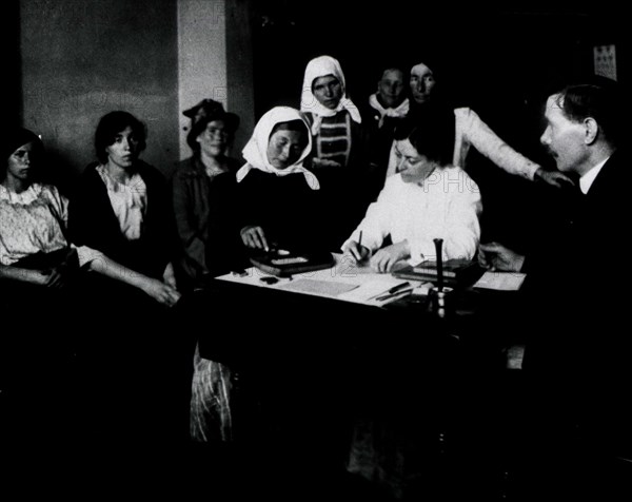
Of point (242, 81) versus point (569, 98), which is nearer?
point (569, 98)

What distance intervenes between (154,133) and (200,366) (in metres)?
2.61

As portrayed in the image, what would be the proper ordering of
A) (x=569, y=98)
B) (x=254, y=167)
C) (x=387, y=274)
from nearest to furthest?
(x=569, y=98) < (x=387, y=274) < (x=254, y=167)

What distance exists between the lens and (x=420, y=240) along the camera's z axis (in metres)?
2.70

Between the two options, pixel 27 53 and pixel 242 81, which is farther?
pixel 242 81

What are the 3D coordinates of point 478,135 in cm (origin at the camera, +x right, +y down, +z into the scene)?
(108, -77, 387)

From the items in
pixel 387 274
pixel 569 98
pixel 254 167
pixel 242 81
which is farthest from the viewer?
pixel 242 81

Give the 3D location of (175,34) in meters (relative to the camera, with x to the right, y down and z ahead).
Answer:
(-1.12, -1.73, 4.65)

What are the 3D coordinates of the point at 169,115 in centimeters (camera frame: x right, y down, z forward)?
(-117, -108, 465)

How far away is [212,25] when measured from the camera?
15.0 ft

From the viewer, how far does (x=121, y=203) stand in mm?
3582

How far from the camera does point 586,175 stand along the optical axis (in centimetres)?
208

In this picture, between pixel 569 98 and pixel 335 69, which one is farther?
pixel 335 69

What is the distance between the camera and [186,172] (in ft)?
12.7

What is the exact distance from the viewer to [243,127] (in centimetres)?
472

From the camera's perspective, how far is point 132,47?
434cm

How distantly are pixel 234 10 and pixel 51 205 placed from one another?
2173 mm

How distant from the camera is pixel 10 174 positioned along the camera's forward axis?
131 inches

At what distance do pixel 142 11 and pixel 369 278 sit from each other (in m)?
3.21

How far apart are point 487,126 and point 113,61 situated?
2.69 meters

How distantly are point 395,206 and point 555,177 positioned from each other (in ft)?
3.22

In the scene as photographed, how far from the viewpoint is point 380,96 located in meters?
4.21

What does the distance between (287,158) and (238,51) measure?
185 centimetres
